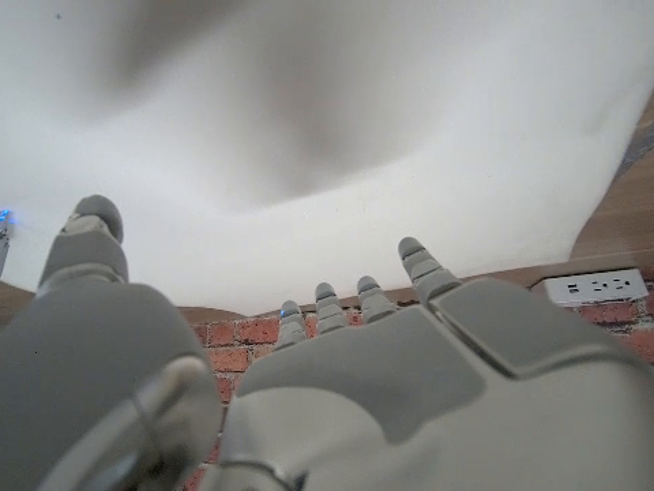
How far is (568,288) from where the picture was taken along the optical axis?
63.2 centimetres

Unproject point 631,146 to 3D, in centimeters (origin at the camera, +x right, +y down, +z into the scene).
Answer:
(23.8, -7.1, 28.0)

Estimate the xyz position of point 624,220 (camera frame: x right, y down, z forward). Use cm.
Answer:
(35.3, -2.7, 42.2)

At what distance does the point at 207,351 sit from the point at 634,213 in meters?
0.883

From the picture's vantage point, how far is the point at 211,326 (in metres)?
0.861

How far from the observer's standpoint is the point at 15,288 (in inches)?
18.33

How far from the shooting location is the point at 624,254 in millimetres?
547

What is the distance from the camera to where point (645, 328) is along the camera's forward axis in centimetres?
66.0

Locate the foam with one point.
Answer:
(305, 123)

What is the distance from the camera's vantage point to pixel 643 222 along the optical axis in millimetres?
434

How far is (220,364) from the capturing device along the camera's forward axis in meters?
0.819

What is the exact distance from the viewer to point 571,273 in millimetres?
627
